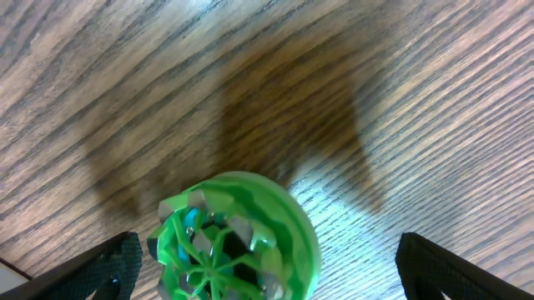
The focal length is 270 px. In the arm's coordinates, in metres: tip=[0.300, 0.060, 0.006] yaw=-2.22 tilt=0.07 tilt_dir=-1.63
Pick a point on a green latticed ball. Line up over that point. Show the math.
Green latticed ball: at (239, 237)
Spot straight below the gripper: (262, 219)
Offset right in the image ≈ -0.008 m
Offset up in the image ≈ 0.017 m (as if seen from straight overhead; perspective puts the point's pixel below the landing spot)
Image right, in the arm's axes = (cos(yaw), sin(yaw)) = (cos(-2.22), sin(-2.22)) = (-0.605, -0.797)
Image up, in the arm's axes = (-sin(yaw), cos(yaw)) = (0.797, -0.605)
Move = offset right * image right + offset up * image up = -0.008 * (-0.605, -0.797) + 0.017 * (0.797, -0.605) = (0.018, -0.004) m
Target = tip + move = (0.300, 0.060) + (0.018, -0.004) = (0.318, 0.056) m
Distance to move = sqrt(0.018^2 + (-0.004)^2) = 0.018 m
Already lined up (within 0.02 m)? 0.018 < 0.02, so yes
